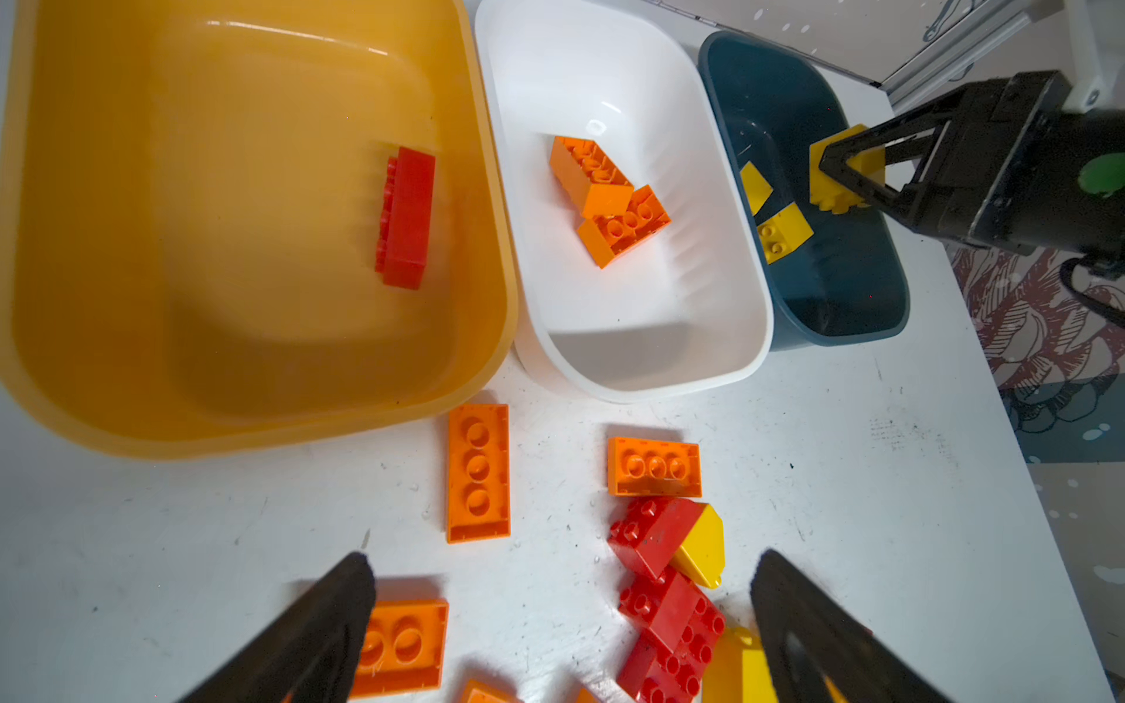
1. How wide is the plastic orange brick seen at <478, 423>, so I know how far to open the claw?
0.031 meters
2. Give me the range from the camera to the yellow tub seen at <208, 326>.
0.186 meters
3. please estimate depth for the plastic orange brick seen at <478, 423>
0.213 meters
